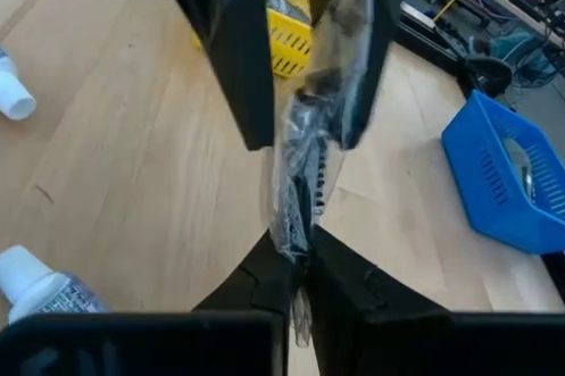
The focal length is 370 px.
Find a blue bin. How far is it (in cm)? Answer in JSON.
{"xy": [551, 226], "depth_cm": 30.2}
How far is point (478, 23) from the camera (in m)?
3.229
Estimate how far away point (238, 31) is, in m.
0.088
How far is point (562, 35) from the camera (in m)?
1.967
